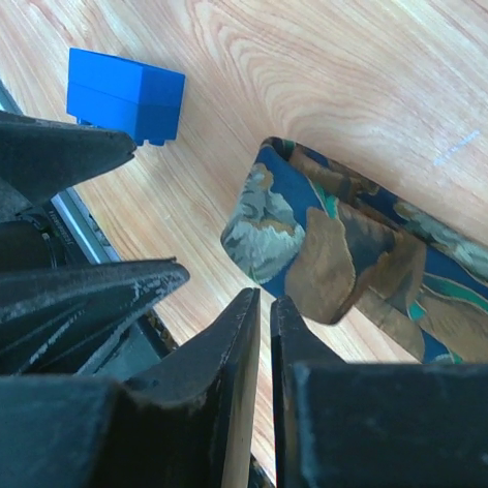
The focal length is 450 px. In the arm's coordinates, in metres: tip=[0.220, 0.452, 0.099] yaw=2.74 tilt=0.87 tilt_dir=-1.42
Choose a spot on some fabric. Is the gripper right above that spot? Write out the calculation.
Fabric: at (336, 245)
Where the gripper would land: (307, 280)
Offset right in the picture ≈ 0.011 m
Offset up in the picture ≈ 0.015 m
Picture right, in the arm's axes = (cos(yaw), sin(yaw)) = (cos(2.74), sin(2.74)) = (-0.920, 0.391)
Picture up, in the arm's axes = (-sin(yaw), cos(yaw)) = (-0.391, -0.920)
Move = offset right * picture right + offset up * picture up = 0.011 * (-0.920, 0.391) + 0.015 * (-0.391, -0.920) = (-0.016, -0.009) m
New position = tip + move = (0.220, 0.452) + (-0.016, -0.009) = (0.204, 0.443) m
Length of the move = sqrt((-0.016)^2 + (-0.009)^2) = 0.018 m
Lined up (within 0.02 m)? 0.018 < 0.02, so yes
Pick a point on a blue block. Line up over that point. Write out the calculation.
Blue block: at (123, 92)
Where the gripper would land: (307, 280)
Offset right in the picture ≈ -0.124 m
Offset up in the picture ≈ 0.085 m
Picture right, in the arm's axes = (cos(yaw), sin(yaw)) = (cos(2.74), sin(2.74)) = (-0.920, 0.391)
Picture up, in the arm's axes = (-sin(yaw), cos(yaw)) = (-0.391, -0.920)
Move = offset right * picture right + offset up * picture up = -0.124 * (-0.920, 0.391) + 0.085 * (-0.391, -0.920) = (0.081, -0.127) m
New position = tip + move = (0.220, 0.452) + (0.081, -0.127) = (0.301, 0.325) m
Length of the move = sqrt(0.081^2 + (-0.127)^2) = 0.151 m
Lined up already (within 0.02 m)? 0.151 >= 0.02, so no
